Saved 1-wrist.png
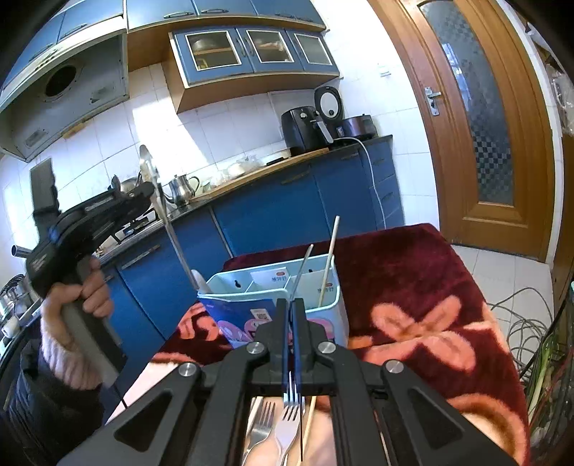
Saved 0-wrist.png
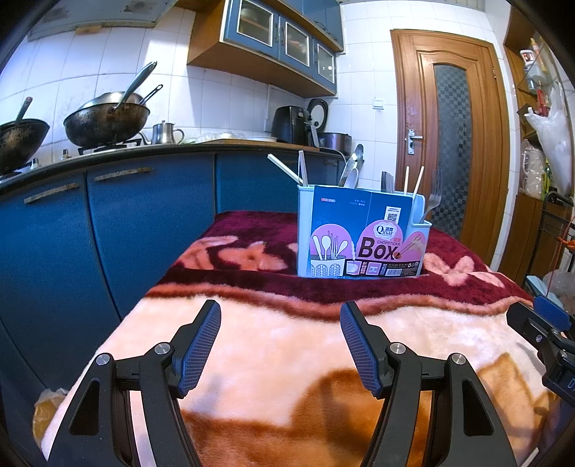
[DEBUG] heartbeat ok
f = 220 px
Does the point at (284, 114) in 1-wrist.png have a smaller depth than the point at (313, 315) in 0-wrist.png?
No.
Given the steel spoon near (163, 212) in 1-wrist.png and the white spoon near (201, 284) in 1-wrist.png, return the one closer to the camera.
The steel spoon.
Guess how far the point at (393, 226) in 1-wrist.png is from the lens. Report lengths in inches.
54.6 inches.
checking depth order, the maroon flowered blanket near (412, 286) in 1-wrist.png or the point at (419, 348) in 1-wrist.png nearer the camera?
The point at (419, 348) in 1-wrist.png.
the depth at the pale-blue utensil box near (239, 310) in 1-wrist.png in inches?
10.0 inches.
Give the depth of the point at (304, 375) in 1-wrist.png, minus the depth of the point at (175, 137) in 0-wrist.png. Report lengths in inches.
-30.9 inches.
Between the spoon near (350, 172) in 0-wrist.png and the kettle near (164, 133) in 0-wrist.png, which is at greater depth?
The kettle.
